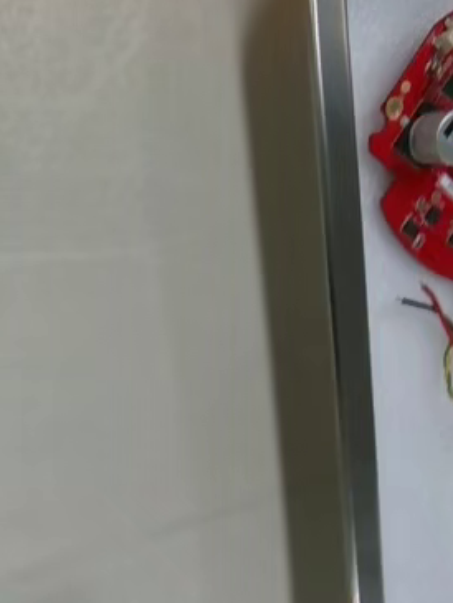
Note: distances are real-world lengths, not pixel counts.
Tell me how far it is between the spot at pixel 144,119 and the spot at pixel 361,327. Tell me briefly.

About 91 mm apart.

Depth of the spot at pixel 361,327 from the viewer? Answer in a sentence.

The depth is 209 mm.

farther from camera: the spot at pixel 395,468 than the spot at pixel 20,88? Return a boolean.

true

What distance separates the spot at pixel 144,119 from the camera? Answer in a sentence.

I'd say 192 mm.

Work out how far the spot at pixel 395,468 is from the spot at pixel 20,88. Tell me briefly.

About 183 mm, straight-line.

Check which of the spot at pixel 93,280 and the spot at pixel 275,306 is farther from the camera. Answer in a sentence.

It's the spot at pixel 275,306.

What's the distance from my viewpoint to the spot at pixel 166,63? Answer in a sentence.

It's about 193 mm away.

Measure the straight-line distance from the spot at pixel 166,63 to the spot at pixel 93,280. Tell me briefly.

roughly 65 mm

